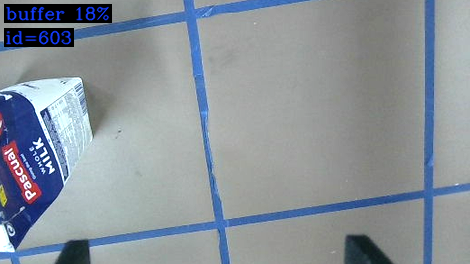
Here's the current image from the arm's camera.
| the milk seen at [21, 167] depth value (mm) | 290 |
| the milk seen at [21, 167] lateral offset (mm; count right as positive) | -126 |
